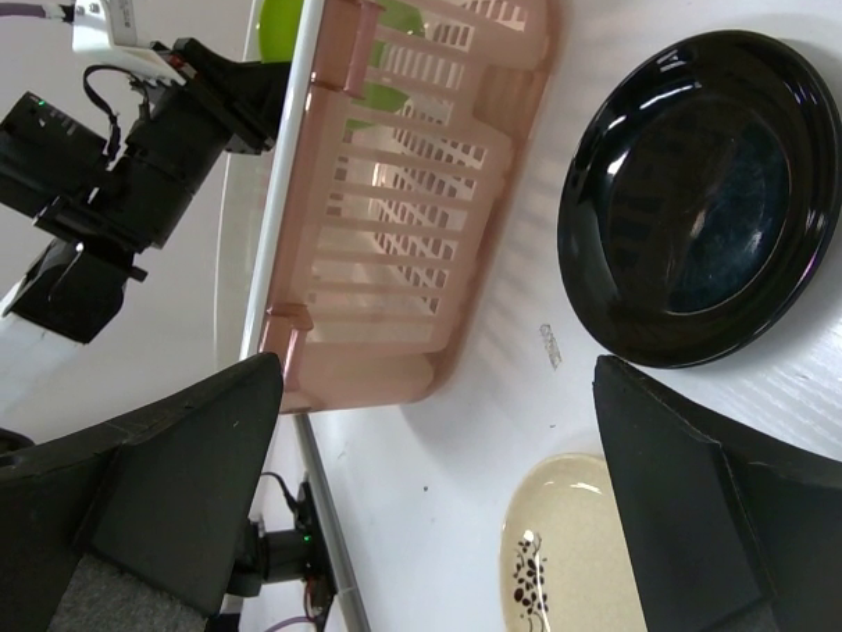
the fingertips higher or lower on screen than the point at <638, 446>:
higher
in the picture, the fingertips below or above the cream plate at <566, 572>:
above
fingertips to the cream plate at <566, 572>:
21.2 centimetres
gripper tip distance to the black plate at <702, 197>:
16.2 centimetres
